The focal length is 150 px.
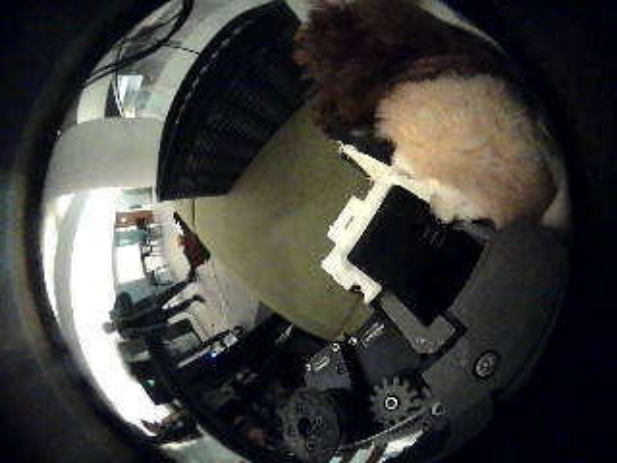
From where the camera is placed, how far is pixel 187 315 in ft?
8.128

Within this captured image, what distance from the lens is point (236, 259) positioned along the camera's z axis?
0.327 m

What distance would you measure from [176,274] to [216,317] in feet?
8.321

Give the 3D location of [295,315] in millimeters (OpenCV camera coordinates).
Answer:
(-19, 173, 259)

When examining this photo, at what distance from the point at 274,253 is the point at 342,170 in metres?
0.178

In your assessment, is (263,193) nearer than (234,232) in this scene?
Yes

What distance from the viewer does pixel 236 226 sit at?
30.5 centimetres

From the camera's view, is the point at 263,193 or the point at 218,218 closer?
the point at 263,193

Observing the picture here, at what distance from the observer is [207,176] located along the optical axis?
0.698ft

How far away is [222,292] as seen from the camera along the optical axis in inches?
54.53

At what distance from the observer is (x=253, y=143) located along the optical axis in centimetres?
21.0

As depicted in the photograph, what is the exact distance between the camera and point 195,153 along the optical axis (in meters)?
0.158

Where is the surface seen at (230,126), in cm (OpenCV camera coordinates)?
(-10.2, -13.8, 15.6)

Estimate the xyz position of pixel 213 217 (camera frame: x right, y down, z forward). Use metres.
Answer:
(-0.260, -0.031, 0.363)

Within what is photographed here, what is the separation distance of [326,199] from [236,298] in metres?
1.467

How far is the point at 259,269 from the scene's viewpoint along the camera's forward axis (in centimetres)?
28.6

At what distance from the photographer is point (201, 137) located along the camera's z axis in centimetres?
14.3

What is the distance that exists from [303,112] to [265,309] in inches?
23.44

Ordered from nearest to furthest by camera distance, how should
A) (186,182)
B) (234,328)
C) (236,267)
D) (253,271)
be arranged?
(186,182) → (253,271) → (236,267) → (234,328)

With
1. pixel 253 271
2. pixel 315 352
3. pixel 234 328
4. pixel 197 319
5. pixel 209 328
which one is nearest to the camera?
pixel 253 271

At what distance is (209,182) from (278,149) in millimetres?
141

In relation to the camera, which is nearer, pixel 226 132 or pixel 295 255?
pixel 226 132

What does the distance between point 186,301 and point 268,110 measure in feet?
9.475
